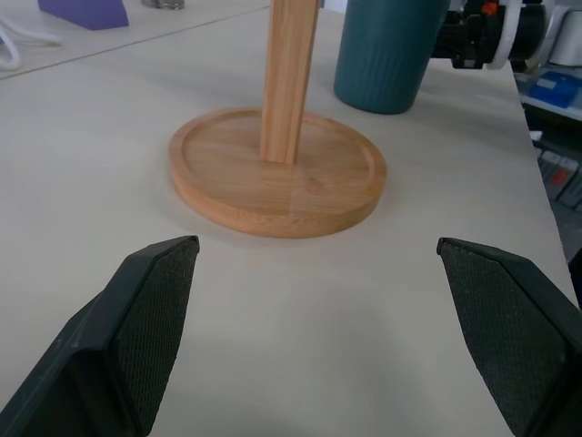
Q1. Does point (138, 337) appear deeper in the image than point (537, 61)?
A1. no

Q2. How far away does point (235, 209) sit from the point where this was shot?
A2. about 6.8 inches

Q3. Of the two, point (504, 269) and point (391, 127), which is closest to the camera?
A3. point (504, 269)

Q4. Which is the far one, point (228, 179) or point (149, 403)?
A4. point (228, 179)

